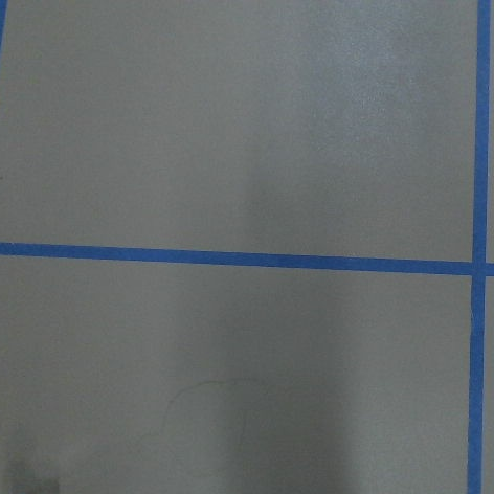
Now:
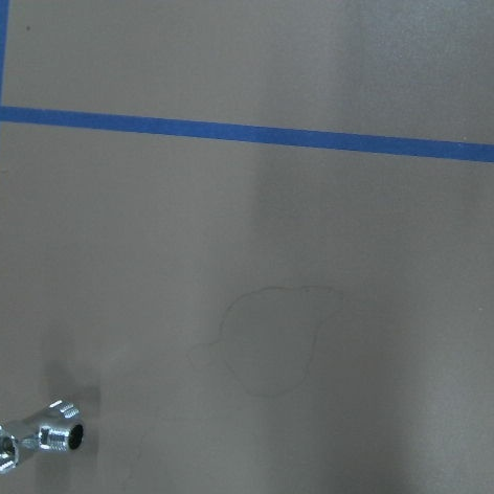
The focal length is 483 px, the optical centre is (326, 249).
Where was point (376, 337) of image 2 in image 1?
[294, 418]
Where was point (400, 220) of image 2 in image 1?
[308, 320]
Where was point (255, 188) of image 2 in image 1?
[191, 300]
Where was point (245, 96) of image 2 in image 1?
[181, 228]
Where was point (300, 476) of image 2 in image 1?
out of view
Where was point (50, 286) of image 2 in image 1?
[16, 392]
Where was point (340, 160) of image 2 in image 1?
[258, 275]
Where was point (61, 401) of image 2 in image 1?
out of view
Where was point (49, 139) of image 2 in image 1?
[18, 267]
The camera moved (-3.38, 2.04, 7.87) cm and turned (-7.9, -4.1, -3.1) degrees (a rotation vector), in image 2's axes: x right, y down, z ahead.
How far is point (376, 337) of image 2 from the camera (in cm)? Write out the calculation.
In image 1: (294, 418)
Lens distortion: small
With the camera's turn undone = (294, 418) rotated by (7.9, 4.1, 3.1) degrees = (322, 345)
Disparity in x = 322 - 376 = -54 px
Pixels from centre = 322 - 326 = -4 px
Depth = (focal length * move right - pixels from centre * move ahead) / disparity = (483 * (-3.38) - (-4) * 7.87) / (-54) = (-1632.54 - (-31.48)) / (-54) = -1601.06 / (-54) = 29.6 cm
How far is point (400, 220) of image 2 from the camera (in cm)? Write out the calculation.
In image 1: (308, 320)
Lens distortion: small
With the camera's turn undone = (308, 320) rotated by (7.9, 4.1, 3.1) degrees = (341, 253)
Disparity in x = 341 - 400 = -59 px
Pixels from centre = 341 - 326 = 15 px
Depth = (focal length * move right - pixels from centre * move ahead) / disparity = (483 * (-3.38) - 15 * 7.87) / (-59) = (-1632.54 - 118.05) / (-59) = -1750.59 / (-59) = 29.7 cm
